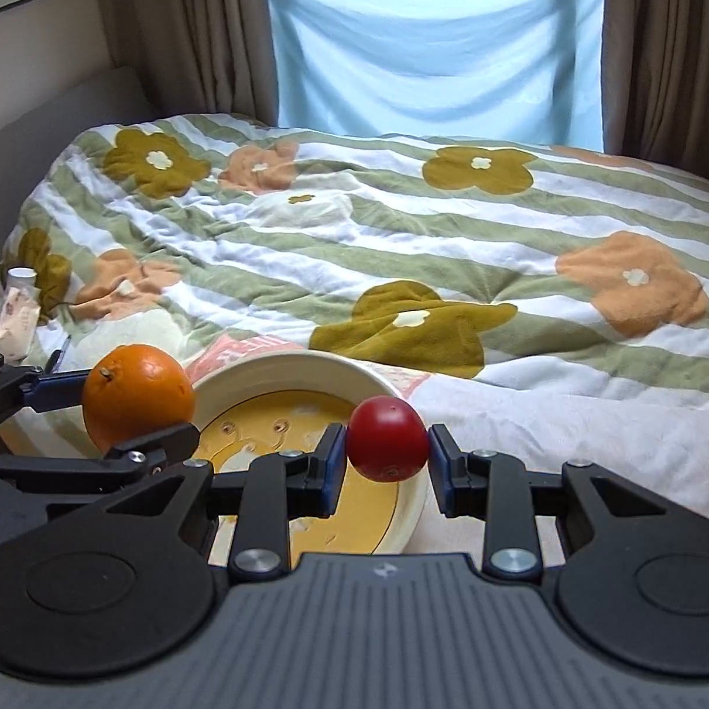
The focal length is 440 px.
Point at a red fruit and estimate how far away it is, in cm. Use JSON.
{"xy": [389, 446], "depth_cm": 13.1}
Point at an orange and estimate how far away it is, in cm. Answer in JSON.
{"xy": [139, 397], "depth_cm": 17.0}
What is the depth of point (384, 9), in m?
1.133
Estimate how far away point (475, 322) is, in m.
0.624
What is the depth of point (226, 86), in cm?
129.1
